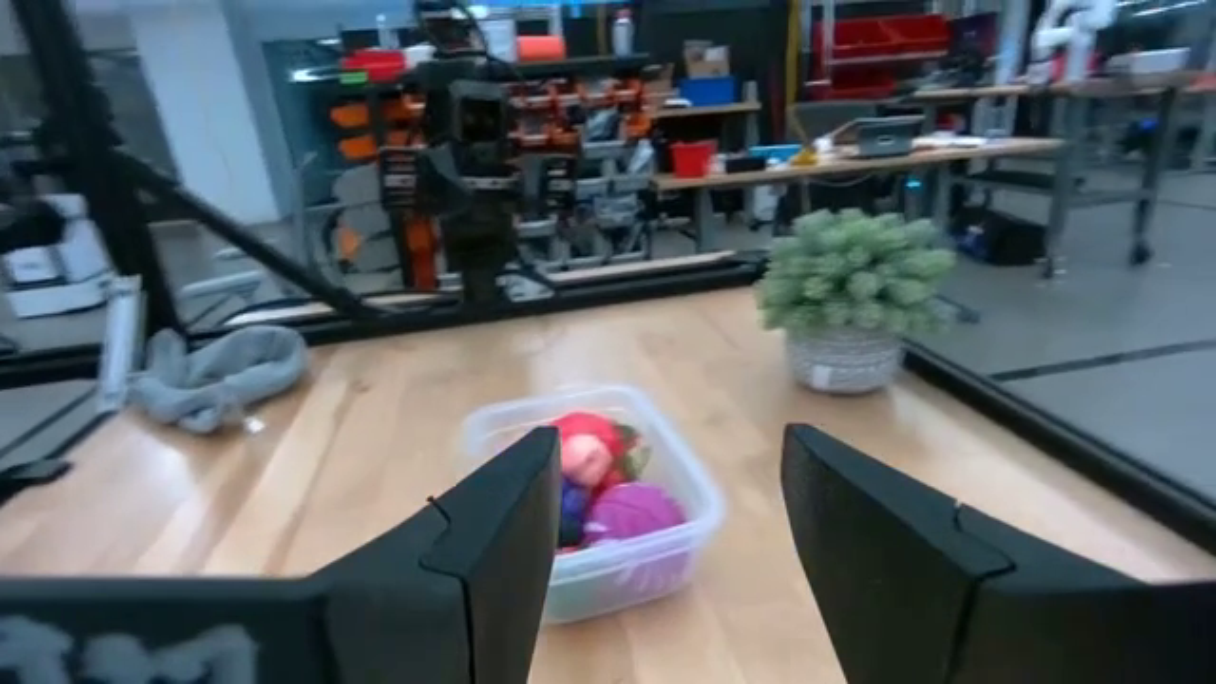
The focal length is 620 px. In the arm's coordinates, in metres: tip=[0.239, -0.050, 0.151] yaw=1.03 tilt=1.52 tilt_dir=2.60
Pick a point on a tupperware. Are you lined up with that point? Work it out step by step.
Tupperware: at (605, 498)
Spot straight below the gripper: below the picture
Offset right in the picture: about -0.025 m
Offset up in the picture: about 0.161 m
Picture right, in the arm's axes = (cos(yaw), sin(yaw)) = (cos(1.03), sin(1.03)) = (0.515, 0.857)
Picture up, in the arm's axes = (-sin(yaw), cos(yaw)) = (-0.857, 0.515)
Move = offset right * picture right + offset up * picture up = -0.025 * (0.515, 0.857) + 0.161 * (-0.857, 0.515) = (-0.151, 0.061) m
Target = tip + move = (0.239, -0.050) + (-0.151, 0.061) = (0.088, 0.011) m
Length of the move = sqrt((-0.151)^2 + 0.061^2) = 0.163 m
Lined up (within 0.02 m)? 0.163 >= 0.02, so no
